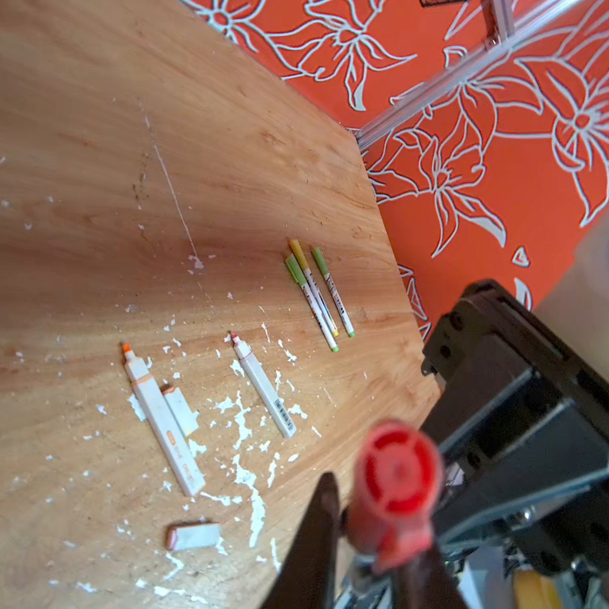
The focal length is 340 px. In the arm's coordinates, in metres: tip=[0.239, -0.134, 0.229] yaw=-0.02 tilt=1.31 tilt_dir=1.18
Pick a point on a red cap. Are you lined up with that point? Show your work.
Red cap: at (384, 466)
Spot straight below the gripper: (46, 539)
Gap right in the picture ≈ -0.020 m, ignoring height (the point only appears right of the landing spot because of the viewpoint)
Gap up in the picture ≈ 0.000 m
Picture right, in the arm's axes = (cos(yaw), sin(yaw)) = (cos(-0.02), sin(-0.02)) = (1.000, -0.020)
Picture up, in the arm's axes = (-sin(yaw), cos(yaw)) = (0.020, 1.000)
Move = gap right × picture right + gap up × picture up = -0.020 × (1.000, -0.020) + 0.000 × (0.020, 1.000) = (-0.020, 0.000) m
Goal = tip + move = (0.239, -0.134) + (-0.020, 0.000) = (0.219, -0.134) m
Distance to move = √((-0.020)² + 0.000²) = 0.02000 m
Lined up (within 0.02 m)? 0.02000 ≥ 0.02, so no
